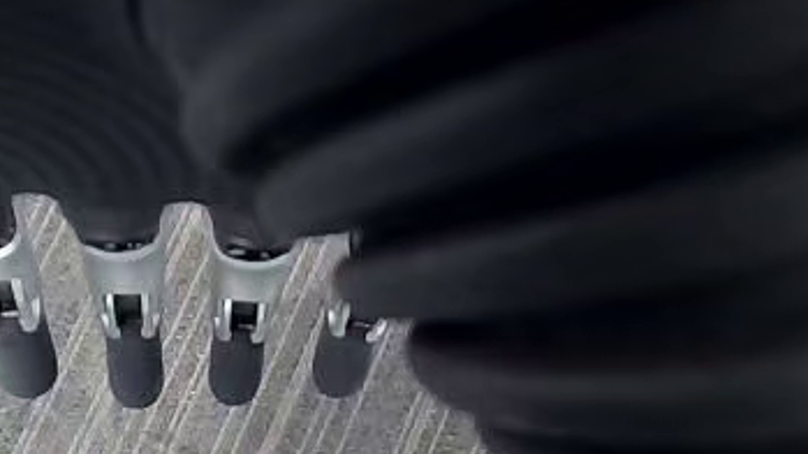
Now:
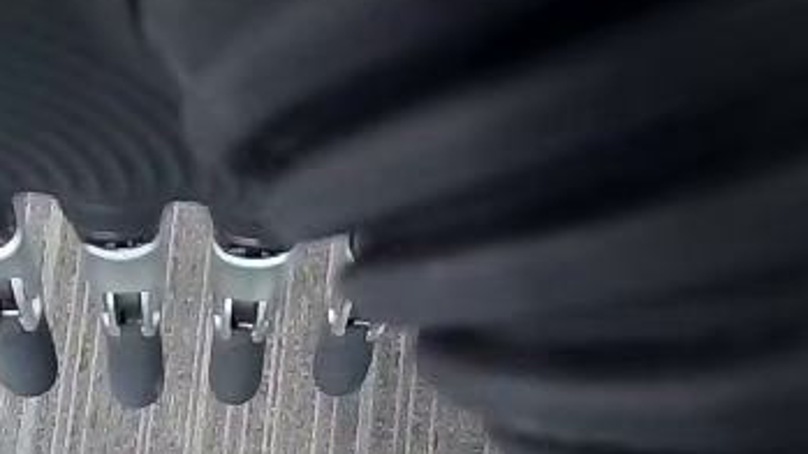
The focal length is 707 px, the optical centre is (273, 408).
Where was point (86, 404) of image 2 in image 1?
hidden
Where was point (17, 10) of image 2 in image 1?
on the gripper
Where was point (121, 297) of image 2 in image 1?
on the gripper
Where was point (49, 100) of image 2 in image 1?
on the gripper
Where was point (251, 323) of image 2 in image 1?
on the gripper
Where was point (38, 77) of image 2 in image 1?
on the gripper
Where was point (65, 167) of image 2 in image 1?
on the gripper
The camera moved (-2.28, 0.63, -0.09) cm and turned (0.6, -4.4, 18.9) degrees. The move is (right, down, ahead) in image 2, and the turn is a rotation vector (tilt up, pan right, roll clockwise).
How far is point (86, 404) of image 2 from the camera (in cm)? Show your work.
Match in image 1: hidden, so can't triangulate
Depth by eye ≈ 61.5 cm
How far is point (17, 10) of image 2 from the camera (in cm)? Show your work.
Match in image 1: it moves with the camera, so can't triangulate
Depth by eye ≈ 6.3 cm
